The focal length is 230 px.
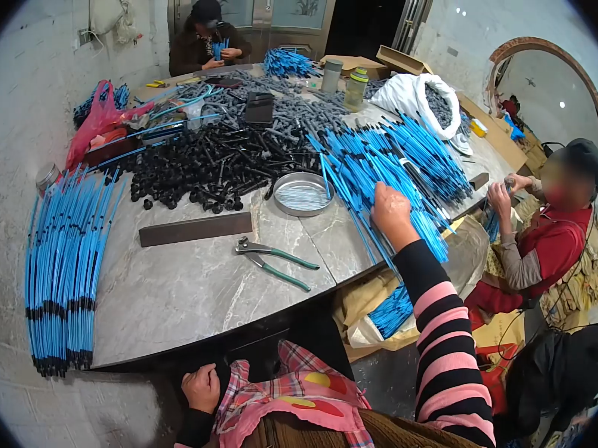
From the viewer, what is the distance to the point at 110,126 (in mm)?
530

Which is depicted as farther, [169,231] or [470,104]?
[470,104]

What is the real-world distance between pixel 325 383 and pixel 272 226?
0.378 meters

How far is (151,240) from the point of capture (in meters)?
0.396

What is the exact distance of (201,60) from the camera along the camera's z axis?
1.015 m

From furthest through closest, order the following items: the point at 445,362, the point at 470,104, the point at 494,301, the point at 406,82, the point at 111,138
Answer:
the point at 470,104 > the point at 406,82 > the point at 494,301 > the point at 111,138 > the point at 445,362

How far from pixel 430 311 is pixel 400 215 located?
0.195m

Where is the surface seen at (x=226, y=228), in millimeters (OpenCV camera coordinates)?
(-142, 10, 435)

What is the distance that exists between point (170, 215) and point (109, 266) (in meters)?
0.185

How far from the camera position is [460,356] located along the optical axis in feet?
0.650

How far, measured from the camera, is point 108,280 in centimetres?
33.6

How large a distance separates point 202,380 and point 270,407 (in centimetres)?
24.6

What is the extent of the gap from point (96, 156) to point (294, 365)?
2.879 feet

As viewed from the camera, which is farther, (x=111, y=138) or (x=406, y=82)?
(x=406, y=82)

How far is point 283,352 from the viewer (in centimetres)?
58.7

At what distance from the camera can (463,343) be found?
22.4 cm

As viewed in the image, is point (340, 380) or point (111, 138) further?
point (111, 138)

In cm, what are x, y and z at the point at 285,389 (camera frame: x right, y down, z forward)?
(-2.9, 35.8, 40.1)

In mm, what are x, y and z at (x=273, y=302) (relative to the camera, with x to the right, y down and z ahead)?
(-45, 136, 383)

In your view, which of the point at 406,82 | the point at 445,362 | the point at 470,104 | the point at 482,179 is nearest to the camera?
the point at 445,362

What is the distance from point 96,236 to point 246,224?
0.344 meters

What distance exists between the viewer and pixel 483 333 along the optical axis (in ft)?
3.603

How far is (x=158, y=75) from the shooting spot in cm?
130.1
